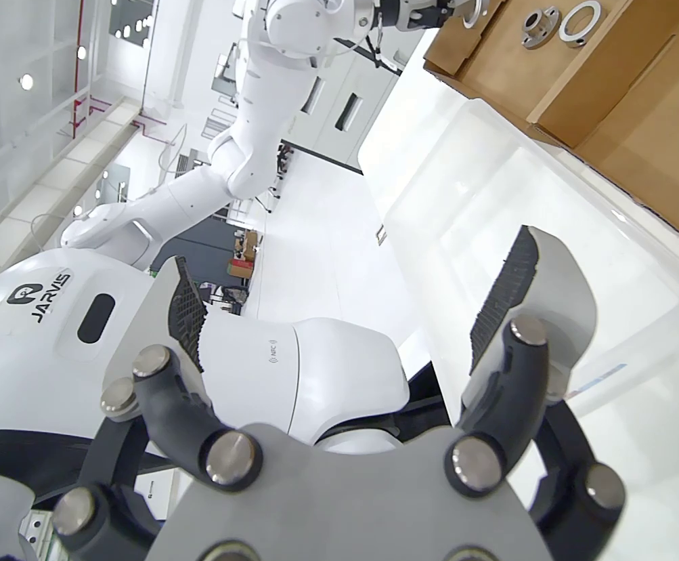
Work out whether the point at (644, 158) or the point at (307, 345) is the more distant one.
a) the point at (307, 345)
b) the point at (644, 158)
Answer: a
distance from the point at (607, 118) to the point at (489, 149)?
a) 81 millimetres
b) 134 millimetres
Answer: b
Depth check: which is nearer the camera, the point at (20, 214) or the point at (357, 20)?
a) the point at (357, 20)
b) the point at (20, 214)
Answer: a
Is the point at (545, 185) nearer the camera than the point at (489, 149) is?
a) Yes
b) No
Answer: a
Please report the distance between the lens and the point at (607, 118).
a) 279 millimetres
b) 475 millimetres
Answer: a
